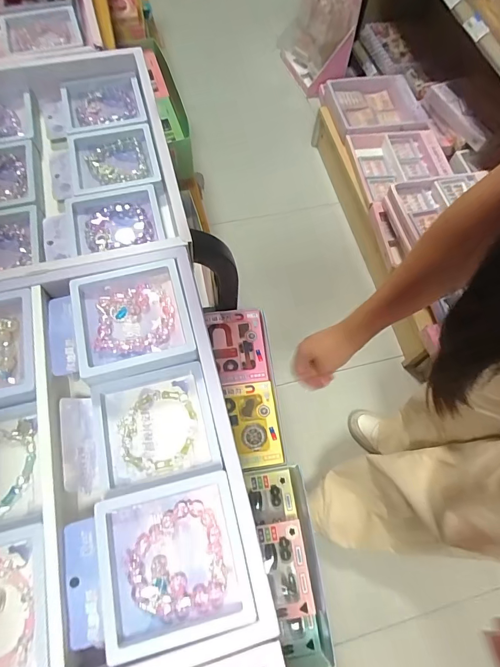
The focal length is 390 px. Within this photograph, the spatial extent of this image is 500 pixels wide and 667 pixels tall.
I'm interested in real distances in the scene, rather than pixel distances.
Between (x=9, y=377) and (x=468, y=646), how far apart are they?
106.6 centimetres

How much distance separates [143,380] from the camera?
324 mm

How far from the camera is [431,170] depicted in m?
1.177

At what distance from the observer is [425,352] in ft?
3.373

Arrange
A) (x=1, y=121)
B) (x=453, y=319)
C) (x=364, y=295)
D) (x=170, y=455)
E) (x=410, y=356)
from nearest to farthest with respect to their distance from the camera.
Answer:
(x=453, y=319) → (x=170, y=455) → (x=1, y=121) → (x=410, y=356) → (x=364, y=295)

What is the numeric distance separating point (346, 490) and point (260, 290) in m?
0.757

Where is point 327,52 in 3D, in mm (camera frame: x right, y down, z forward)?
(274, -988, 1386)

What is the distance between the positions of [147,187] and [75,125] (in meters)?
0.120

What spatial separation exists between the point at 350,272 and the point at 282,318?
0.305 metres

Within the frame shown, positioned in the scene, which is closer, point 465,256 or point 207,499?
point 207,499

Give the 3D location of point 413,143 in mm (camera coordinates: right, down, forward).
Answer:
(508, -589, 1223)

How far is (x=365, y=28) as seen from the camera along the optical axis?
54.17 inches

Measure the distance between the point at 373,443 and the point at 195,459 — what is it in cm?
78.6

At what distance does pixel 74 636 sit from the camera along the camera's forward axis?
0.238 metres

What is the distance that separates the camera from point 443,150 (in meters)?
1.240

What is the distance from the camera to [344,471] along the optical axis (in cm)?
82.6

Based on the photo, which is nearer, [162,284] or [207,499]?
[207,499]

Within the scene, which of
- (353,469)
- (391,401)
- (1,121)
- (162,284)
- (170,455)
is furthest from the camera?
(391,401)

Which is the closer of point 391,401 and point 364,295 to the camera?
point 391,401

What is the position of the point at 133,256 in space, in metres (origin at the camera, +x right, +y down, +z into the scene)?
(-0.100, -0.066, 0.340)

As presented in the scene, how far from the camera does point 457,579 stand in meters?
0.901

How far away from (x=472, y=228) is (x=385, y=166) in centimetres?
96.0

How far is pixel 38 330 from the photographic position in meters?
0.319
